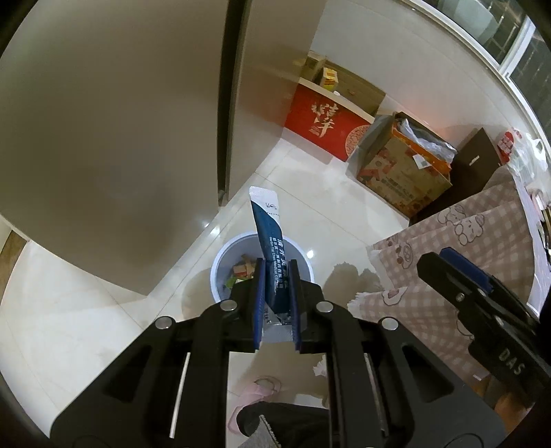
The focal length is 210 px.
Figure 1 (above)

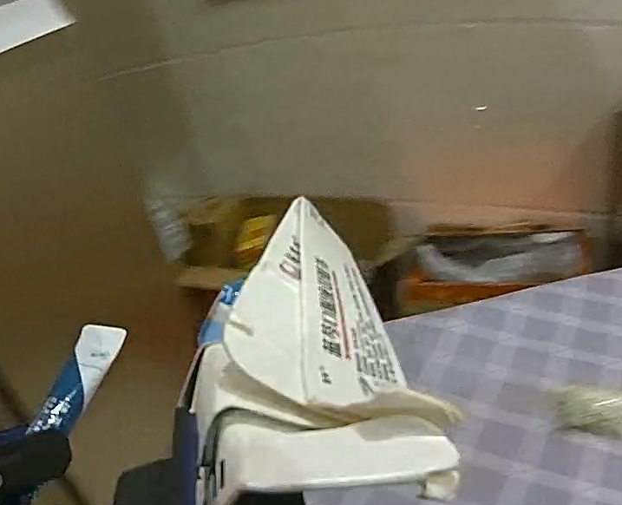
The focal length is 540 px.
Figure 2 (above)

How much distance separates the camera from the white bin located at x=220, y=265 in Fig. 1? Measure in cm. 51.6
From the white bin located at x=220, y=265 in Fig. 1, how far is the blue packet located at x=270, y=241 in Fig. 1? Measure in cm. 42.6
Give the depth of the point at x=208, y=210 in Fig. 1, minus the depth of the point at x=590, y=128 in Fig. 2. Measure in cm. -23.9
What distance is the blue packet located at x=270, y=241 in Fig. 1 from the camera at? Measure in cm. 13.0
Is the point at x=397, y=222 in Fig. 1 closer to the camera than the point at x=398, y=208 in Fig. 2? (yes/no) yes
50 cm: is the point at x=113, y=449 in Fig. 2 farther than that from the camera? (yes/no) yes
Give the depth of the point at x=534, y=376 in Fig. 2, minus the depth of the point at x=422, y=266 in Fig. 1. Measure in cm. 19.3
